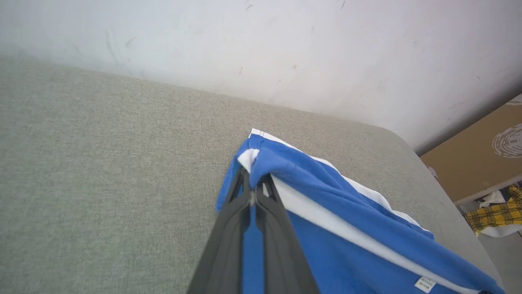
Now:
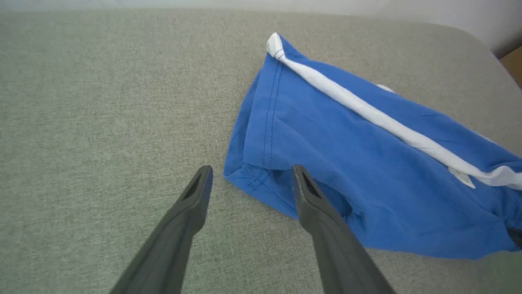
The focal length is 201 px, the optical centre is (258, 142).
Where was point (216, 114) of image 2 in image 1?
[214, 164]
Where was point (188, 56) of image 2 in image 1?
[198, 123]
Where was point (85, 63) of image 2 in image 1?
[125, 115]
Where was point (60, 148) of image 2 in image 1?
[98, 170]
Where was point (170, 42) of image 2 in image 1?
[186, 111]
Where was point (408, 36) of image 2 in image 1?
[348, 131]
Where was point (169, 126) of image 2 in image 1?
[180, 167]
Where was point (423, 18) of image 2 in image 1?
[363, 120]
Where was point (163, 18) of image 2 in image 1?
[182, 95]
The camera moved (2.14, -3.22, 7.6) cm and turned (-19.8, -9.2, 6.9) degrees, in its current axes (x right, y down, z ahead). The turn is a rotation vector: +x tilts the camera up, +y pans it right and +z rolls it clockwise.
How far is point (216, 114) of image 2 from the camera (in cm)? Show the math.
Same point in image 1: (214, 164)
Lens distortion: small
Corrected for the turn = (214, 164) rotated by (19.8, 9.2, -6.9) degrees = (245, 97)
Disparity in x = 245 - 216 = 29 px
Pixels from centre = 245 - 258 = -13 px
Depth = (focal length * move right - pixels from centre * move ahead) / disparity = (201 * 2.14 - (-13) * 7.6) / 29 = (430.14 - (-98.8)) / 29 = 528.94 / 29 = 18.2 cm
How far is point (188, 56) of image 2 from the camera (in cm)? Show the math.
Same point in image 1: (198, 123)
Lens distortion: small
Corrected for the turn = (198, 123) rotated by (19.8, 9.2, -6.9) degrees = (222, 56)
Disparity in x = 222 - 188 = 34 px
Pixels from centre = 222 - 258 = -36 px
Depth = (focal length * move right - pixels from centre * move ahead) / disparity = (201 * 2.14 - (-36) * 7.6) / 34 = (430.14 - (-273.6)) / 34 = 703.74 / 34 = 20.7 cm
